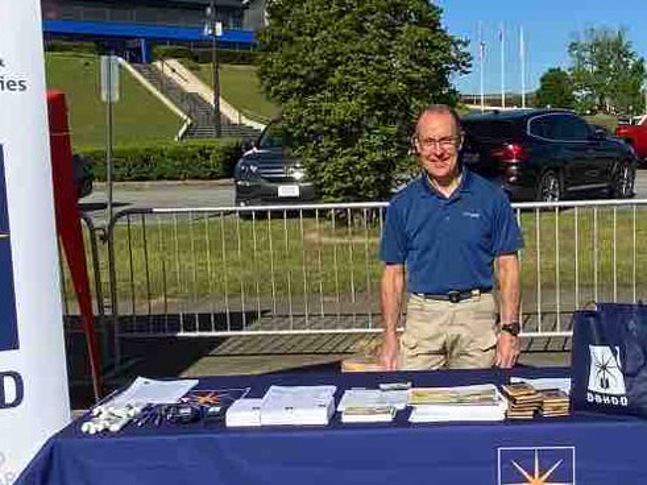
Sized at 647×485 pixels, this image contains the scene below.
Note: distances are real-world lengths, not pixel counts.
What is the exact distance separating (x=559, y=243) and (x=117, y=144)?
1103 inches

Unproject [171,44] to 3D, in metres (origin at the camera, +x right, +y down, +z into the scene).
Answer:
(-12.03, -16.07, 81.44)

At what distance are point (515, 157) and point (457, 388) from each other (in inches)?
551

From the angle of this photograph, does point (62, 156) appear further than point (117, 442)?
Yes

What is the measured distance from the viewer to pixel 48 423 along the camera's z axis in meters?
4.14

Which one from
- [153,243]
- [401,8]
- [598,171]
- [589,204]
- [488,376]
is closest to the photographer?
[488,376]

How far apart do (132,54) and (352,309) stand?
7221 cm

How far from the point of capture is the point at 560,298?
9831mm

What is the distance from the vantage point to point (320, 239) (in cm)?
888

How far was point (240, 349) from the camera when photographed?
872 centimetres

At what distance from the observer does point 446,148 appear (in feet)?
13.9

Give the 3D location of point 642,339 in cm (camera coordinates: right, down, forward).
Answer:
(109, 33, 320)

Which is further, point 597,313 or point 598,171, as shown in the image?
point 598,171

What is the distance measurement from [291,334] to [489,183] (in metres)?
4.45

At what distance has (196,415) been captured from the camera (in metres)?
3.59

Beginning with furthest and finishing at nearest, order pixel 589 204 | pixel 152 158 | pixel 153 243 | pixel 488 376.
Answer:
pixel 152 158 > pixel 153 243 > pixel 589 204 > pixel 488 376

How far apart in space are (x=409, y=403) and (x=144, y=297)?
7910mm

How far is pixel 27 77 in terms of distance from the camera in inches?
160

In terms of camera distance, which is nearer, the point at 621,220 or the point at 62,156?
the point at 62,156

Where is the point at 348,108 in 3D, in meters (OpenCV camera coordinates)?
(0.34, -1.71, 12.56)

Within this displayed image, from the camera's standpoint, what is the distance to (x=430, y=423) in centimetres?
330

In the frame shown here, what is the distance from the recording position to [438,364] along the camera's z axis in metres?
4.51

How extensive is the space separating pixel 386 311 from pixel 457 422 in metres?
1.20
